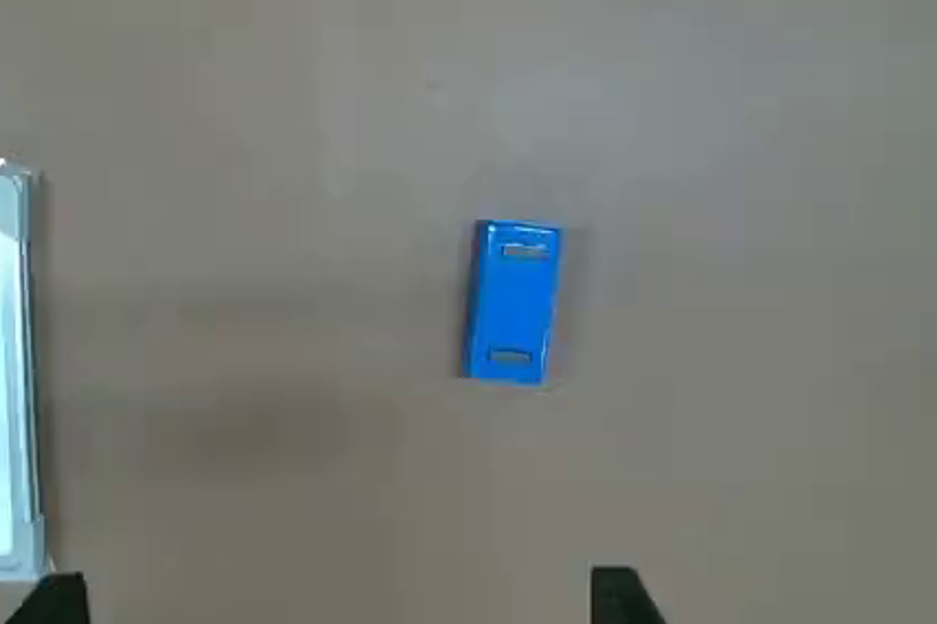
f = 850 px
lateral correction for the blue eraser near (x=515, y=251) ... Right.
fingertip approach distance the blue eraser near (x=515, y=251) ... 0.418 m.
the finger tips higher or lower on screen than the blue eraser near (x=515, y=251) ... Lower.
